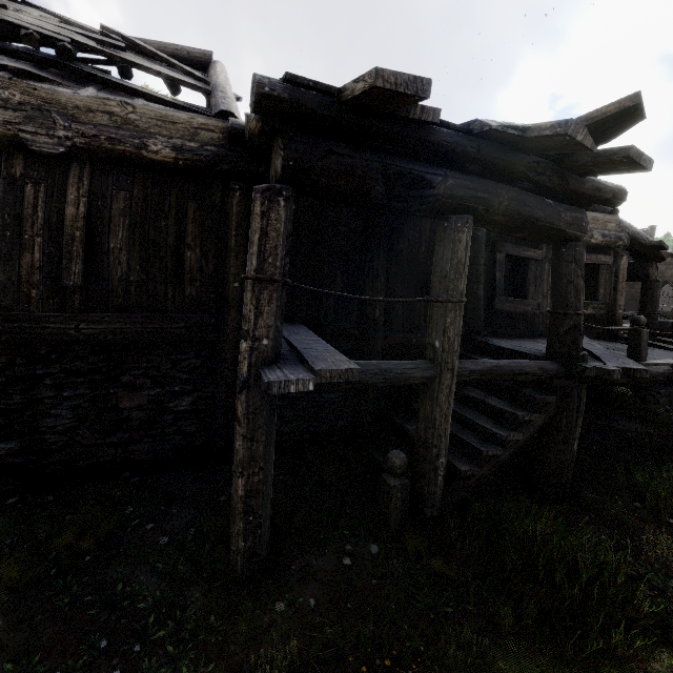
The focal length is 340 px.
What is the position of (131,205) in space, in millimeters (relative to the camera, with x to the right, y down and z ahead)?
(-2878, -1842, 4734)

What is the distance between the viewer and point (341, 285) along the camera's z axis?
595 cm

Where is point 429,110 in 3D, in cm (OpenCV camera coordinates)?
(90, -217, 324)

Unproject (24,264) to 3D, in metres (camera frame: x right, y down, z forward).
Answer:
(-4.03, -0.93, 4.35)

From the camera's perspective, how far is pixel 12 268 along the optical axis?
429cm

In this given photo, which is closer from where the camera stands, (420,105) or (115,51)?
(420,105)

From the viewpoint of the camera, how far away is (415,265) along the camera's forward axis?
6.48 m

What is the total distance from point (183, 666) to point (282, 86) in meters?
5.00

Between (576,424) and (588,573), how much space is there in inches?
102

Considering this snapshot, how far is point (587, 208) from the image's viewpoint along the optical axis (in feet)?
28.9

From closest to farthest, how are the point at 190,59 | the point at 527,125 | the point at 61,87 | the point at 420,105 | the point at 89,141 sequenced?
the point at 420,105 < the point at 527,125 < the point at 89,141 < the point at 61,87 < the point at 190,59

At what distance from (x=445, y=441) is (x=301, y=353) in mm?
2206

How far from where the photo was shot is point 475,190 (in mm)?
3967

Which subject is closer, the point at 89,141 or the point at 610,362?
the point at 89,141

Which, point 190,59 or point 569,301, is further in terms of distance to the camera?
point 190,59

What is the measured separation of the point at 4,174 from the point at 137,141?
5.30 ft

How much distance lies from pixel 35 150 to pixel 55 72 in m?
2.30

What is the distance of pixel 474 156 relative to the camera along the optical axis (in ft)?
12.5

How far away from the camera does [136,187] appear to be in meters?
4.73

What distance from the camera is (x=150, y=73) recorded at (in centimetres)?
575

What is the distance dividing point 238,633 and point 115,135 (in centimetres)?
592

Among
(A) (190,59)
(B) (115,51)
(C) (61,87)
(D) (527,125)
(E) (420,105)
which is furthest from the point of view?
(A) (190,59)

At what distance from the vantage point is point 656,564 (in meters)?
4.08
